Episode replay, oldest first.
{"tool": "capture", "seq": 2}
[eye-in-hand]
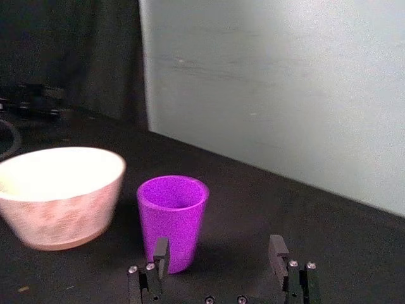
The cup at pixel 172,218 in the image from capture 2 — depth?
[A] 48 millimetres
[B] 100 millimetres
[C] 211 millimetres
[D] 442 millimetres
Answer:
C
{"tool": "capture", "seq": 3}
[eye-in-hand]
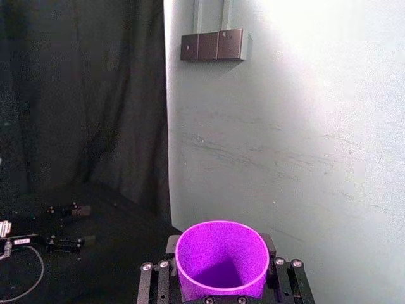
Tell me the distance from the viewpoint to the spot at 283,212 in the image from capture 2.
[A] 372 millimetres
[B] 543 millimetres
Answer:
A
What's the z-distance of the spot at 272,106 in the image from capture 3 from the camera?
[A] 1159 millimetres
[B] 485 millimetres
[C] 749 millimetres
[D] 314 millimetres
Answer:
C
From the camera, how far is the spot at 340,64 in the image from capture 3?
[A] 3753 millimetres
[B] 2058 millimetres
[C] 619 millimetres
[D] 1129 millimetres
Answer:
C
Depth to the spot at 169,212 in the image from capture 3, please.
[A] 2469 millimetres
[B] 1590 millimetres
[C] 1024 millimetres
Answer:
C
